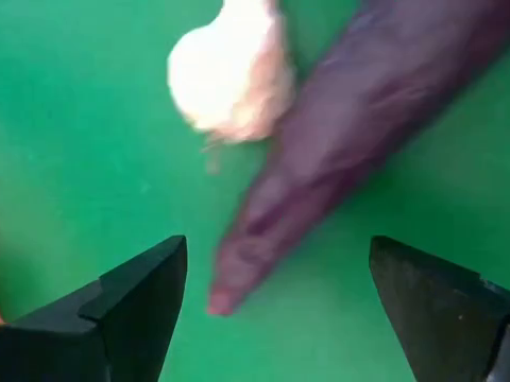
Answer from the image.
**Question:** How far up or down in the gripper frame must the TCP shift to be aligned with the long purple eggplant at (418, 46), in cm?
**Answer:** up 6.1 cm

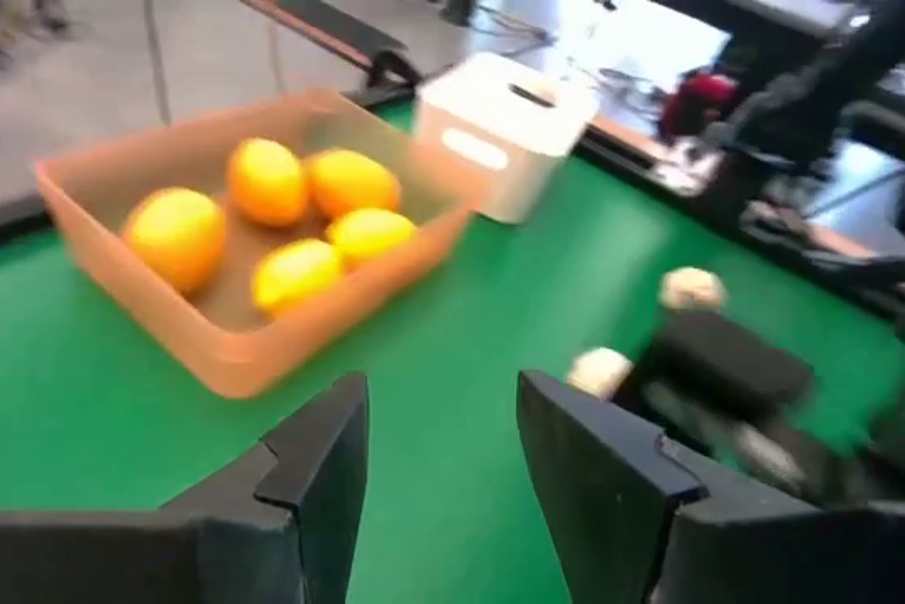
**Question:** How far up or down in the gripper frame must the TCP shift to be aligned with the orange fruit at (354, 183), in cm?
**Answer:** up 0.3 cm

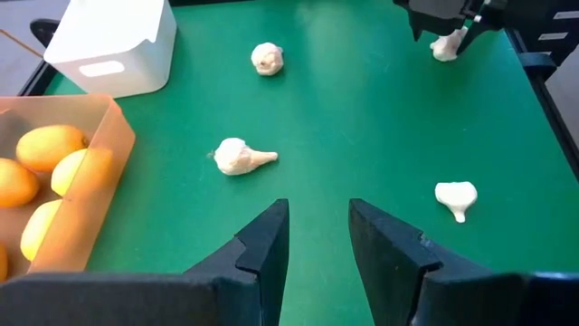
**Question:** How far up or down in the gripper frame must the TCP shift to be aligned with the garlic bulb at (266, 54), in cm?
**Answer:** up 6.2 cm

